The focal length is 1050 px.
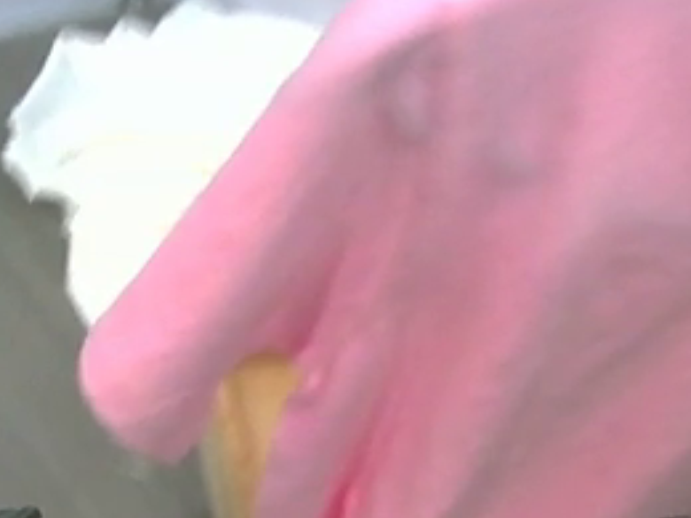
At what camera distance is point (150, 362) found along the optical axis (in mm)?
392

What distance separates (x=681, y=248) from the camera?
0.36 meters

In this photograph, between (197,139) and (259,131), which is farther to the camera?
(197,139)

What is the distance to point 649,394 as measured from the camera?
16.25 inches

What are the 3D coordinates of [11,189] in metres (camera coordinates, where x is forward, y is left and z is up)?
(0.834, 0.261, 0.052)

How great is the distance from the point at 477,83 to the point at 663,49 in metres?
0.05

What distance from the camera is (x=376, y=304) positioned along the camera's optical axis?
0.40 m

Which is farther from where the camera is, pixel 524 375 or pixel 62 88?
pixel 62 88

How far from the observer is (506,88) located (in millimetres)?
323

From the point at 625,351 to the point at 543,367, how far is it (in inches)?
1.26

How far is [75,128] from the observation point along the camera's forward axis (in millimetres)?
851

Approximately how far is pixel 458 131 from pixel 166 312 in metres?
0.12

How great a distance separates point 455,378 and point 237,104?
503mm

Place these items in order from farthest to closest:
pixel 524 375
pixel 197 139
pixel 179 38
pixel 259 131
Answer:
pixel 179 38 → pixel 197 139 → pixel 524 375 → pixel 259 131

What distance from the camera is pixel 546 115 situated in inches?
12.94

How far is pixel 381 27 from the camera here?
314mm

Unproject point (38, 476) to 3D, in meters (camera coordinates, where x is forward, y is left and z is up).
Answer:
(0.670, 0.200, -0.142)

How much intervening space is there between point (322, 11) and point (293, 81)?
63.3cm

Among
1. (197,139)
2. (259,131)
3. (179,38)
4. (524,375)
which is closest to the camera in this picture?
(259,131)

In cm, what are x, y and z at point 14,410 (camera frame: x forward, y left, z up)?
(69.9, 22.3, -10.2)

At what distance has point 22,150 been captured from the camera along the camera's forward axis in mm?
840

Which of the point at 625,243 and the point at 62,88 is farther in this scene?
the point at 62,88

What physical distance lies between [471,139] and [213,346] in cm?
12.5
